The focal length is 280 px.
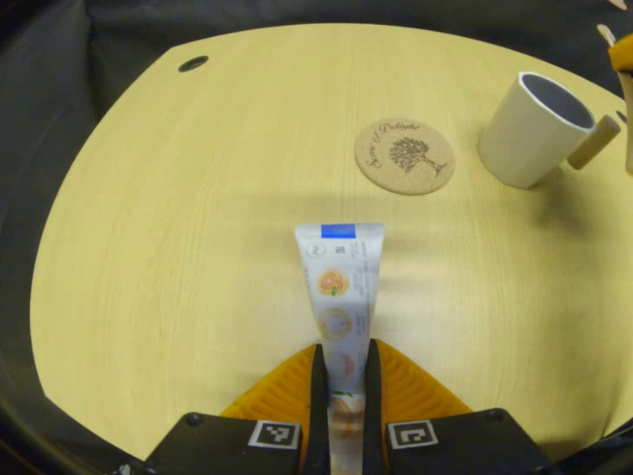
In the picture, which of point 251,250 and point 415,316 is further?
point 251,250

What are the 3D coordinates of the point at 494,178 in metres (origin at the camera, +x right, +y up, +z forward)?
(0.176, 0.067, 0.223)

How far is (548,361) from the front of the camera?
0.149 m

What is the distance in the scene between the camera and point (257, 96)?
297mm

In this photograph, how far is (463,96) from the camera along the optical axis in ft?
0.892

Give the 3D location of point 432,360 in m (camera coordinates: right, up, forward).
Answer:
(0.083, -0.105, 0.170)

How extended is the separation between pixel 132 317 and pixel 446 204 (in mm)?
312

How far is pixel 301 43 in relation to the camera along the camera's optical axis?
35.6 centimetres

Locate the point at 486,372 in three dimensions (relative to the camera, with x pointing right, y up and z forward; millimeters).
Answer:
(130, -123, 159)

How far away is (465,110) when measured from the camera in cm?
26.1

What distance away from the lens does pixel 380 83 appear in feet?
0.948

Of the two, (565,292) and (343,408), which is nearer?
(343,408)

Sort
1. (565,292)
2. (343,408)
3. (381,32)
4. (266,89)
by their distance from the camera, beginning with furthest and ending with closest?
(381,32)
(266,89)
(565,292)
(343,408)

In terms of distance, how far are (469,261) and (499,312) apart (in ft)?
0.186

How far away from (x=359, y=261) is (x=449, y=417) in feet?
0.247

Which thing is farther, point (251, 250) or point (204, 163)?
point (204, 163)

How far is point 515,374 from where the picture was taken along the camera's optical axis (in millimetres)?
152

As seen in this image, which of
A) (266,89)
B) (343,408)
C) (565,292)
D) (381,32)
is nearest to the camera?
(343,408)

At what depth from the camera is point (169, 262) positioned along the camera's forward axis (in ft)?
0.725

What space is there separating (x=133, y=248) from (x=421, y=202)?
0.919 ft

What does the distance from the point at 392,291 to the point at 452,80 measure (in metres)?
0.339

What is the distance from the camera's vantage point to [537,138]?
0.494ft

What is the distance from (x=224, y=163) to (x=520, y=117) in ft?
0.913
